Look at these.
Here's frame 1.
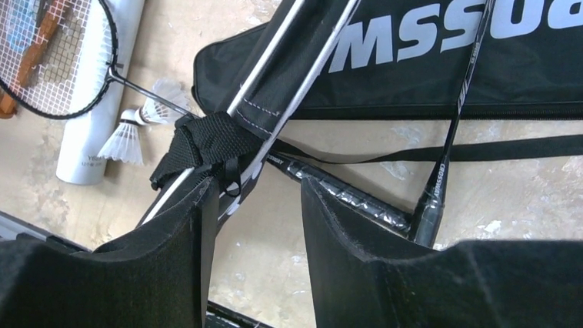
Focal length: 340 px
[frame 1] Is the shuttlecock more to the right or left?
left
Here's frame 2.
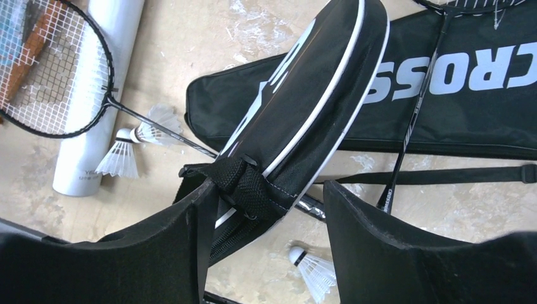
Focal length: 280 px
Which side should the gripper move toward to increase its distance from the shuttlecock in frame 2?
right
